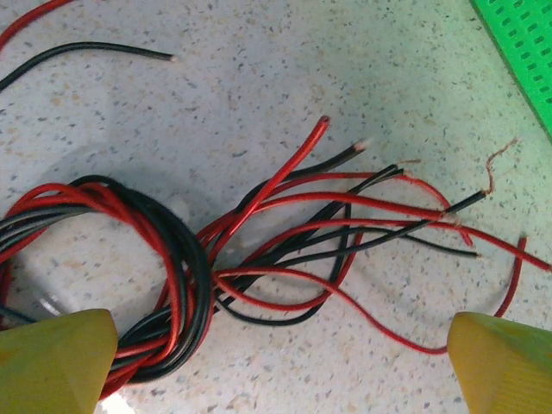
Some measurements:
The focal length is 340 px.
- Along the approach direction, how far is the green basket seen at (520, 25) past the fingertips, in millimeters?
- 145 mm ahead.
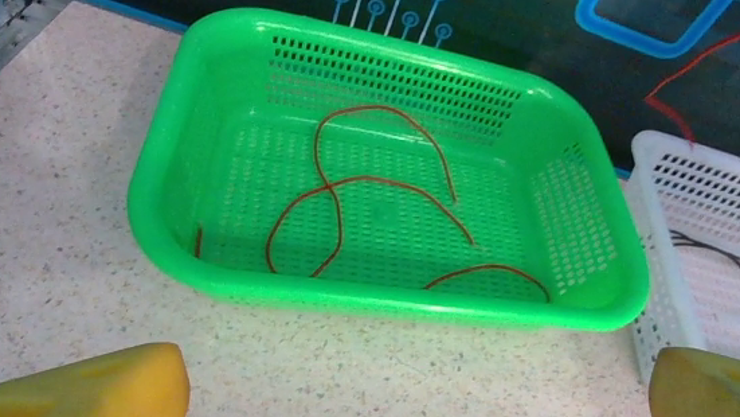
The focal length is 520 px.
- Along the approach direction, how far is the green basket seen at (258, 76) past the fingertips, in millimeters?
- 393 mm ahead.
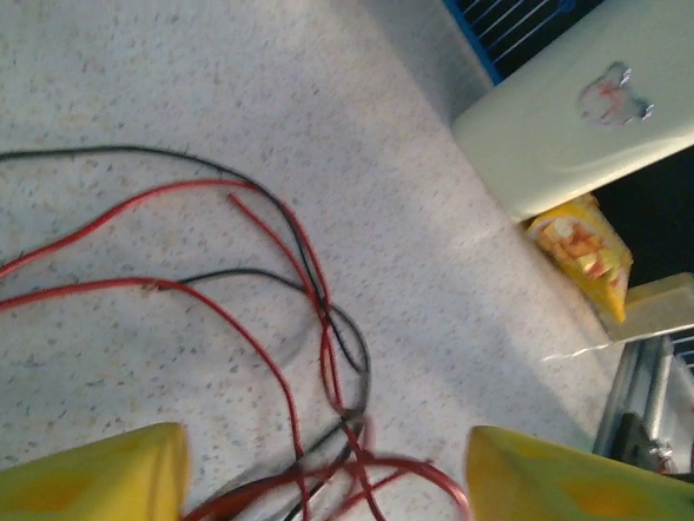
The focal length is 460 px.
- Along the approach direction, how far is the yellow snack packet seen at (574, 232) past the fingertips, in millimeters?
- 341 mm ahead.
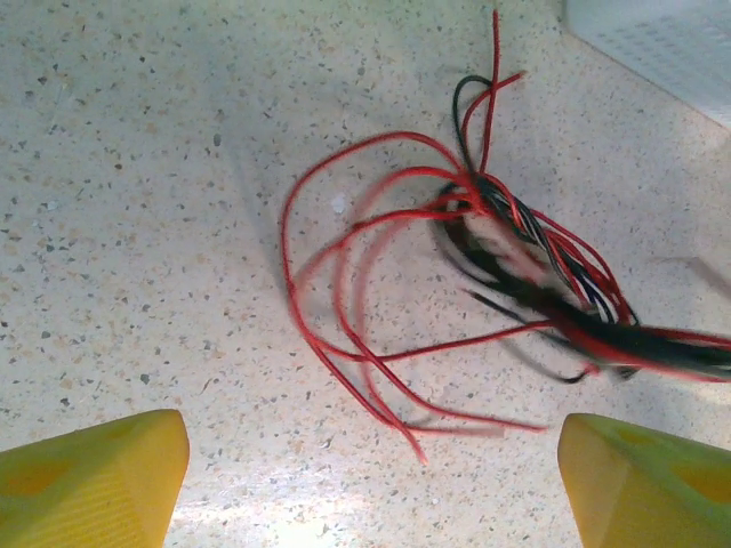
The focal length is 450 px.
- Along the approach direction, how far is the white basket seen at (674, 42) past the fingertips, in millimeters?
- 247 mm ahead.
